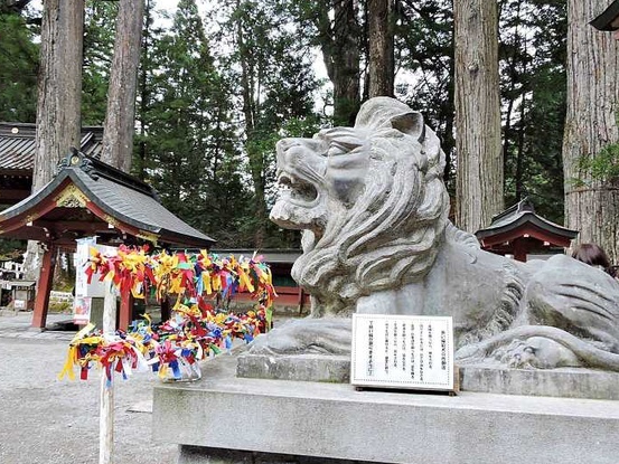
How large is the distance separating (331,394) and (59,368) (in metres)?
5.43

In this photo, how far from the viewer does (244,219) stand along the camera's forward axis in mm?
16738

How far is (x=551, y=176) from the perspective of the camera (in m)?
15.3

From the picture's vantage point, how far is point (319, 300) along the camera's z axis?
7.35ft

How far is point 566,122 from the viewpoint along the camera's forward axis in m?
5.95

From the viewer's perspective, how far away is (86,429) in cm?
381

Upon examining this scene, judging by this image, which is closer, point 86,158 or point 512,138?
point 86,158

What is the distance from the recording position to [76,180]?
762 cm

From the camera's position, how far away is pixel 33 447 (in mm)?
3414

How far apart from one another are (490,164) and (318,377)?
601 cm

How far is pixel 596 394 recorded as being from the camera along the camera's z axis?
1.81 meters

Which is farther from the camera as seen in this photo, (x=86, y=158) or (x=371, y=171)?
(x=86, y=158)

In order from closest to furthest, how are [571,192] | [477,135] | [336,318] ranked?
[336,318] < [571,192] < [477,135]

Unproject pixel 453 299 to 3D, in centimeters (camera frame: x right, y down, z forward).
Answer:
(63, 29, 212)

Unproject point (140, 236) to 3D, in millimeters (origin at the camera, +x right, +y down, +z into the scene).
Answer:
(-2593, 70, 7479)

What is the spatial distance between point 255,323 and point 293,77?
47.3 ft

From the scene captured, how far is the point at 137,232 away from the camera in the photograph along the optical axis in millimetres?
7432

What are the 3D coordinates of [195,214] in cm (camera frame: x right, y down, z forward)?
(-413, -65, 1768)

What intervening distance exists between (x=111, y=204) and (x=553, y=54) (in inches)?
496

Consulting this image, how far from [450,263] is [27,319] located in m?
10.9

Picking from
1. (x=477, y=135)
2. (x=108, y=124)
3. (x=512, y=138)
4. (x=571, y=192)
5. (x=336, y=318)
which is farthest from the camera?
(x=512, y=138)

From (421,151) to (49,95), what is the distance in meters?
11.4
